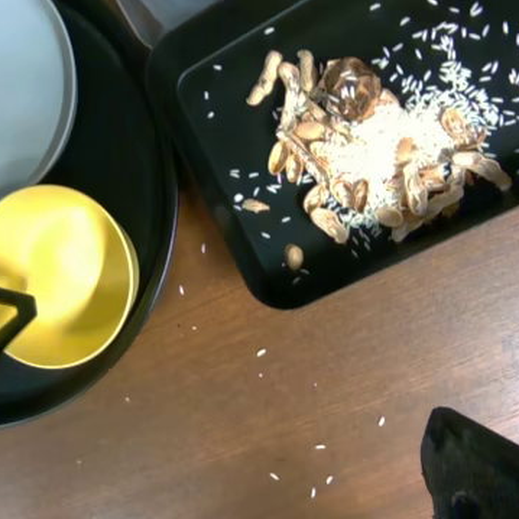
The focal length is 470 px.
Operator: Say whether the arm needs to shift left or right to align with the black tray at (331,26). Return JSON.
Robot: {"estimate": "right"}
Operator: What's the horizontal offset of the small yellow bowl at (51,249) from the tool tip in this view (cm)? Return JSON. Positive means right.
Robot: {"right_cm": -10.9}
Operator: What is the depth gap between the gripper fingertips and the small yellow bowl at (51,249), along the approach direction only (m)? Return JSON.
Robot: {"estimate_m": 0.245}
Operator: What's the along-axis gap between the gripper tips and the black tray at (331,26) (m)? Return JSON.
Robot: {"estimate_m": 0.270}
